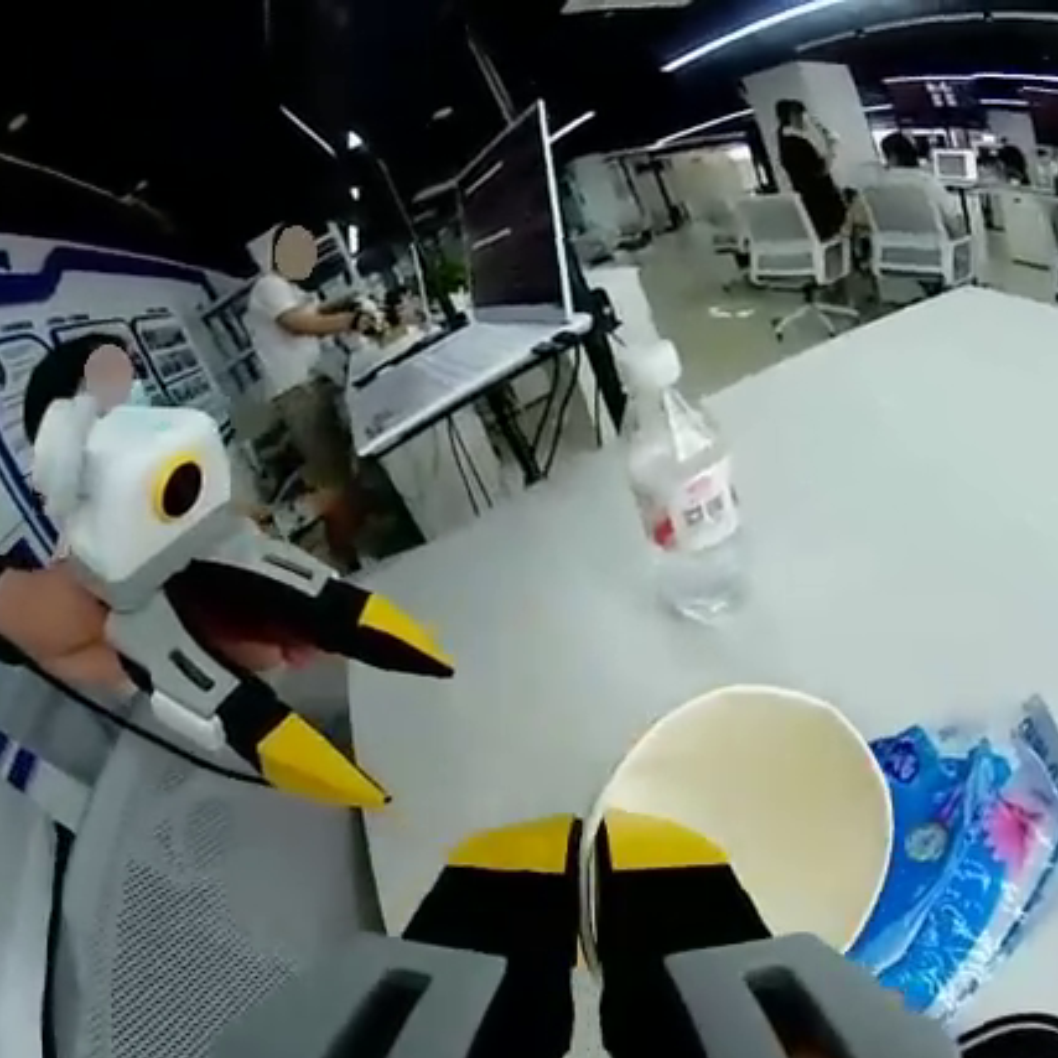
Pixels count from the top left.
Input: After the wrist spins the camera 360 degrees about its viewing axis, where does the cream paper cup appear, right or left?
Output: right
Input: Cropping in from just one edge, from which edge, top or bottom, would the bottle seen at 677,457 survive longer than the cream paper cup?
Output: bottom
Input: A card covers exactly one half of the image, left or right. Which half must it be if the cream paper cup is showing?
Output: left
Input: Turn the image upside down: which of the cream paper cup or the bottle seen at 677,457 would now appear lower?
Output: the bottle
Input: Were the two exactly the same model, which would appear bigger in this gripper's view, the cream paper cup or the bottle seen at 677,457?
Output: the cream paper cup
